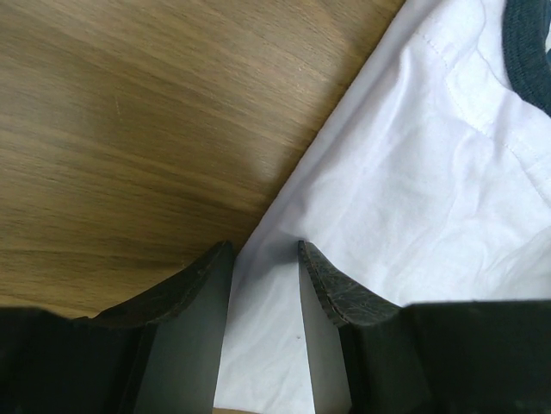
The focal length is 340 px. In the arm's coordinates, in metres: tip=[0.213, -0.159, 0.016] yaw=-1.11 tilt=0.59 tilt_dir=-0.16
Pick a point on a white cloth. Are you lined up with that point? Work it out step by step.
White cloth: at (419, 189)
Where the gripper would land: (263, 246)
Error right in the image ≈ 0.076 m
Error up in the image ≈ 0.019 m
Image right, in the arm's axes = (cos(yaw), sin(yaw)) = (cos(-1.11), sin(-1.11)) = (0.445, -0.896)
Image up, in the arm's axes = (-sin(yaw), cos(yaw)) = (0.896, 0.445)
Move = error right × image right + error up × image up = 0.076 × (0.445, -0.896) + 0.019 × (0.896, 0.445) = (0.051, -0.060) m
Target = tip + move = (0.213, -0.159) + (0.051, -0.060) = (0.264, -0.219) m
Distance to move = √(0.051² + (-0.060)²) = 0.079 m
Lined up (within 0.02 m)? 0.079 ≥ 0.02, so no
